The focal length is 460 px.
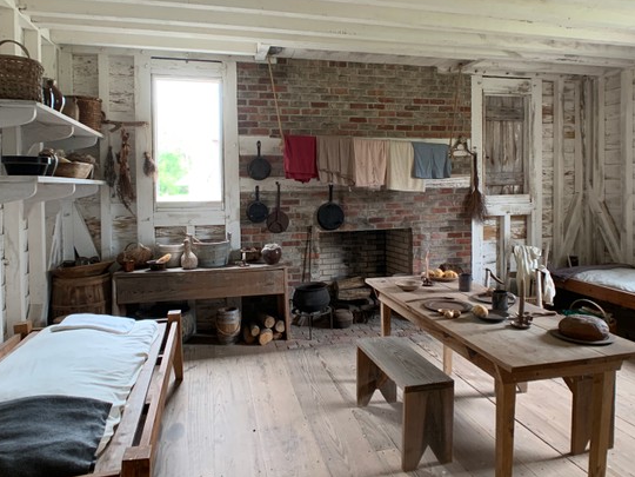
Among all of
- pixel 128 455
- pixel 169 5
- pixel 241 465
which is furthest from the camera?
pixel 169 5

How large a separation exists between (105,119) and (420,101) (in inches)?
127

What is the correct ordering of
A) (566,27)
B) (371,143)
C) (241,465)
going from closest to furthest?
(241,465) → (566,27) → (371,143)

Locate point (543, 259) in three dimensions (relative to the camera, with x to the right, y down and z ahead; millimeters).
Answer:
(2695, 246, 5396)

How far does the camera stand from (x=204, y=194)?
15.4ft

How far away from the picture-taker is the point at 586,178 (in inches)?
218

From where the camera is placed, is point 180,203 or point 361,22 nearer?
point 361,22

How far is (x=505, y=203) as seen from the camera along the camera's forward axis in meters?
5.36

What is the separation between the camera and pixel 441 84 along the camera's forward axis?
5038 mm

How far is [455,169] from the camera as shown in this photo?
5.18m

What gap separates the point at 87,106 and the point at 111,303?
1684 mm

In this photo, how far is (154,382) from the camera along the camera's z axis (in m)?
2.44

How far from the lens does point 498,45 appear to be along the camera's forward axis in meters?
4.06

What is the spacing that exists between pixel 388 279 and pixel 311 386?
3.25 feet

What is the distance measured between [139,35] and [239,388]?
3.05 metres

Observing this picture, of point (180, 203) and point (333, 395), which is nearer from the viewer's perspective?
point (333, 395)

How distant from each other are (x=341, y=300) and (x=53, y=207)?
2.84 m

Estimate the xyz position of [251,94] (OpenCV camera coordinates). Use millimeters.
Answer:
(-667, -1461, 4648)

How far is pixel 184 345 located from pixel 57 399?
8.09 ft

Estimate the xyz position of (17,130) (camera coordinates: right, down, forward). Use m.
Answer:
(-1.97, -0.72, 3.10)

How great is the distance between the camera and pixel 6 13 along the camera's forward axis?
3095 millimetres

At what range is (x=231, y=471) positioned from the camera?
2.49 meters

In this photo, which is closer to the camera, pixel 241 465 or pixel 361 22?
pixel 241 465
